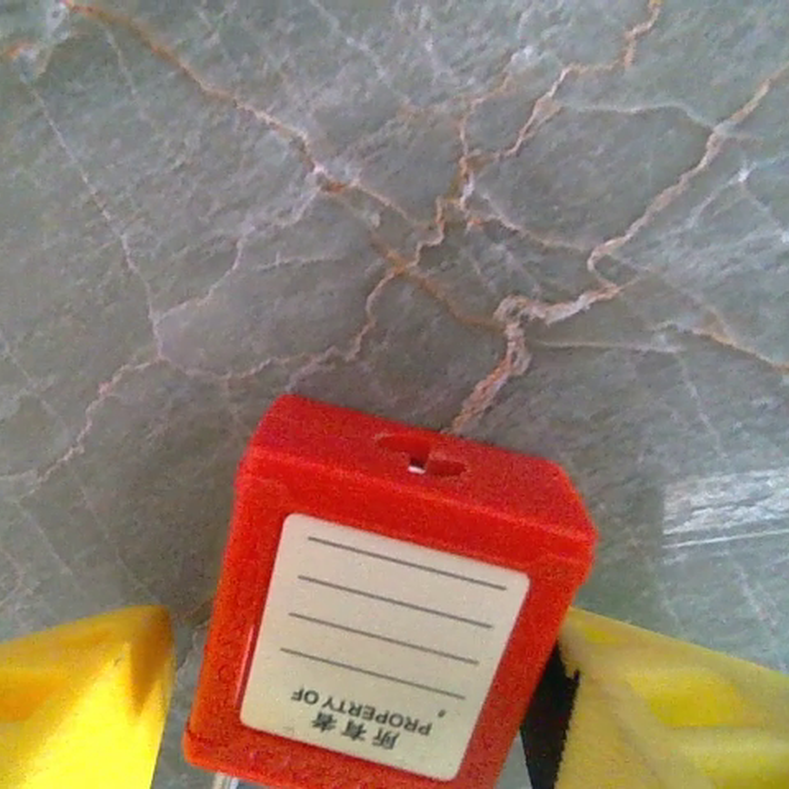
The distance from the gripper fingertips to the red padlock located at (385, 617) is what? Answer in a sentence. The separation between the fingertips and the red padlock located at (385, 617) measures 2.6 cm.
